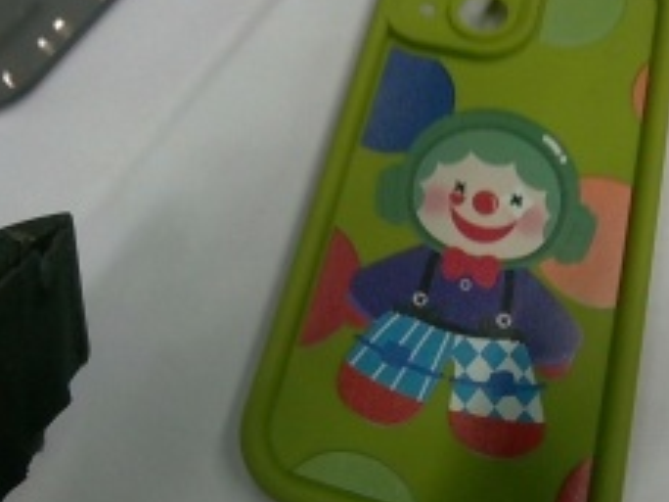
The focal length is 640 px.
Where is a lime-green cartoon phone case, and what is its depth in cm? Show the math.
Location: (438, 418)
Edge pixels: (305, 224), (648, 273)
Size in the image = √((648 - 305)² + (273 - 224)²) = 346 px
Real size ≈ 7.5 cm
Depth = focal length · real size / size in the image = 640 · 7.5 / 346 = 13.9 cm
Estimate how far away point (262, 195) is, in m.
0.162
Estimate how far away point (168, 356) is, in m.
0.149
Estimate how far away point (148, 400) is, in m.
0.146
